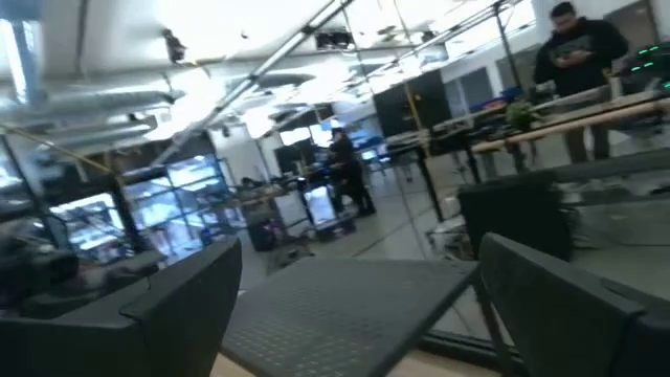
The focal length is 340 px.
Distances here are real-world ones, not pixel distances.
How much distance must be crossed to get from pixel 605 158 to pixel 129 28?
422.5cm

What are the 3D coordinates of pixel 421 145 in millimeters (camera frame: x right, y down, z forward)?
(816, -416, 3148)

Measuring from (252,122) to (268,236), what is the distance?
64.62 inches

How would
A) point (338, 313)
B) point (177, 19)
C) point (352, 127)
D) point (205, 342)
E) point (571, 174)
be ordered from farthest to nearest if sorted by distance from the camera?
point (352, 127) → point (177, 19) → point (571, 174) → point (338, 313) → point (205, 342)

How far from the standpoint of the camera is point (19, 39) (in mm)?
2737

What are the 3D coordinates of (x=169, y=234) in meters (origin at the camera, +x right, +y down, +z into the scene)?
(-2.116, 0.567, 4.378)

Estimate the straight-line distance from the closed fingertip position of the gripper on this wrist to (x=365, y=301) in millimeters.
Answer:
254

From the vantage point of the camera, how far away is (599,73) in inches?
95.41

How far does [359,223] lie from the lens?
505.2 cm

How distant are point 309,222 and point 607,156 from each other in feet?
11.363

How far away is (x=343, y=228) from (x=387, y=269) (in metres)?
4.528

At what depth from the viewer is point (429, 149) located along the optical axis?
124.38 inches

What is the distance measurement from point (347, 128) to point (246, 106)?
1479 mm

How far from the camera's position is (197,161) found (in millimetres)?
4649

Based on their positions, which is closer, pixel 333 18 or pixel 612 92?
pixel 612 92

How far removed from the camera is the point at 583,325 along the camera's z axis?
0.231 ft

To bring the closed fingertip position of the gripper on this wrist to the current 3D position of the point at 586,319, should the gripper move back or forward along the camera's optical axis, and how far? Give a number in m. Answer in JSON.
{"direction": "back", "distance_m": 0.039}

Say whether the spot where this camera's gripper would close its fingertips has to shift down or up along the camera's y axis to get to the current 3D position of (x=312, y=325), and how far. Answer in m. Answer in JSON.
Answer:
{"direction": "down", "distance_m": 0.113}

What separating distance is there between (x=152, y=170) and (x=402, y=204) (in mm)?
3536

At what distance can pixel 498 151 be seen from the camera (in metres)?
2.740

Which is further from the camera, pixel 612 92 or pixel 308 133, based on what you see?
pixel 308 133

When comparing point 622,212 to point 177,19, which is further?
point 177,19

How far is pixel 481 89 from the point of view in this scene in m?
4.178

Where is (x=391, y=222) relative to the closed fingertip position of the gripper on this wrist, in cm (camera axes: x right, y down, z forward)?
(75.5, 41.0, 439.8)

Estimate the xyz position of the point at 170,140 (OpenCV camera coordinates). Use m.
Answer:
(-2.220, -0.670, 4.623)

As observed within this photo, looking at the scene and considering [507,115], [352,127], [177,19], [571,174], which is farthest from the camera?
[352,127]

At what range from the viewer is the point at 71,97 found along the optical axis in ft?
12.237
